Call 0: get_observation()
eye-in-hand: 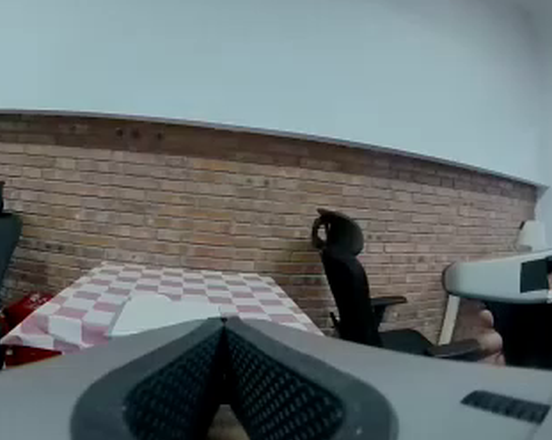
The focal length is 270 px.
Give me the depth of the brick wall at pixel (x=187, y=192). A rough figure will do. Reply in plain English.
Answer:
Roughly 1.2 m.
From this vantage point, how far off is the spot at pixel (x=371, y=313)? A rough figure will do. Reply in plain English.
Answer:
Its depth is about 0.9 m.
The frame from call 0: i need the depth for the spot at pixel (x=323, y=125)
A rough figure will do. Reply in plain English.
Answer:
Close to 1.2 m.
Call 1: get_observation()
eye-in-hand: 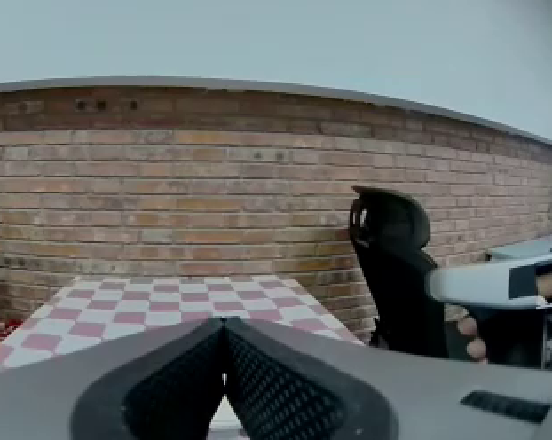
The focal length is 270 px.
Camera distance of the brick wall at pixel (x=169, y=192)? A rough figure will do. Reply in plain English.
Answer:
About 0.9 m.
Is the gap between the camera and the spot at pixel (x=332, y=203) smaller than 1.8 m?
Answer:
yes
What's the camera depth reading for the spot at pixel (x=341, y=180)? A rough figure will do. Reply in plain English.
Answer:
Around 1.0 m.
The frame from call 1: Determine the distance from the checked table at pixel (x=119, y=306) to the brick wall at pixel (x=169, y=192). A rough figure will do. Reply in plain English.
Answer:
Approximately 0.4 m.
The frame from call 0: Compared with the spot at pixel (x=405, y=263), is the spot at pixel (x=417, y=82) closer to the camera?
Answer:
yes
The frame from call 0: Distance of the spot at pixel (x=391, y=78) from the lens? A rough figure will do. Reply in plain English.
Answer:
Looks like 1.3 m.
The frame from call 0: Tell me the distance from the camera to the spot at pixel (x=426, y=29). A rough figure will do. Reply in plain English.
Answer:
The spot at pixel (x=426, y=29) sits about 1.4 m away.
